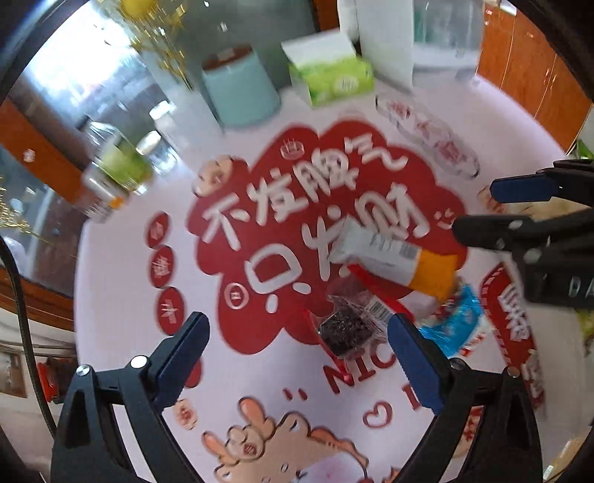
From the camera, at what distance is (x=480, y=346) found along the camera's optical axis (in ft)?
0.526

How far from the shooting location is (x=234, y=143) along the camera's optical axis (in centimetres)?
33.8

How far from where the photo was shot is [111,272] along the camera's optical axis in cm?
30.1

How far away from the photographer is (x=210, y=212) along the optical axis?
291mm

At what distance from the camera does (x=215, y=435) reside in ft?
0.591

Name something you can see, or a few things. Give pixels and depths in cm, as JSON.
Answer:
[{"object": "blue wrapped snack", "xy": [456, 327], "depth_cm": 14.3}]

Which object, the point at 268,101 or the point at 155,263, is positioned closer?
the point at 155,263

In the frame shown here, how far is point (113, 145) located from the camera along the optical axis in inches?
10.33

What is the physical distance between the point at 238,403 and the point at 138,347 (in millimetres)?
165

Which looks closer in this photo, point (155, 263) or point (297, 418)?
point (297, 418)

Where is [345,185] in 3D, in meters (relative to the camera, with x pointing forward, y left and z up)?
(0.262, -0.059, 0.080)

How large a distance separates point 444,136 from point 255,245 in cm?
32.1

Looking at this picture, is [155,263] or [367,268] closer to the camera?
[367,268]

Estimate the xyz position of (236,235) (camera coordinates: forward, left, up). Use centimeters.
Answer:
(26.7, 7.1, 2.0)

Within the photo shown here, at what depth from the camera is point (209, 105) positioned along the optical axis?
12.14 inches

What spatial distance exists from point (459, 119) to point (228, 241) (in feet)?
1.411

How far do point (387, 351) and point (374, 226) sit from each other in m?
0.130

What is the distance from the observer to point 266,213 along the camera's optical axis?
0.270 meters
